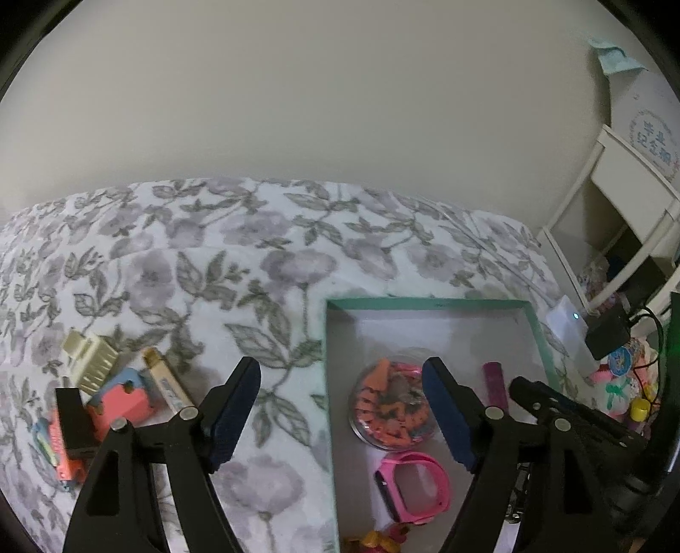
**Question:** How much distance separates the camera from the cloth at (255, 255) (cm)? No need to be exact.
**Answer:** 25 cm.

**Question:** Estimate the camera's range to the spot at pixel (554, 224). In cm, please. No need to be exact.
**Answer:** 41 cm.

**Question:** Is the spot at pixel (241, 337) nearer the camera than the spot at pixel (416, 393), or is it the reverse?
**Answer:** The spot at pixel (416, 393).

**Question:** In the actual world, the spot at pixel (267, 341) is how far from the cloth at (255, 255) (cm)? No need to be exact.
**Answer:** 9 cm.

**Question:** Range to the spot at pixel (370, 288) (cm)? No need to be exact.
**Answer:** 25 cm.

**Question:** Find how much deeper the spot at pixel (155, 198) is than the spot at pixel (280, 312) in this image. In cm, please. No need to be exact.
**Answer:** 7 cm.

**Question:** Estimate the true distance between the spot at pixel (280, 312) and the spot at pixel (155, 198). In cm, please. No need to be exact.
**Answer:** 26 cm.

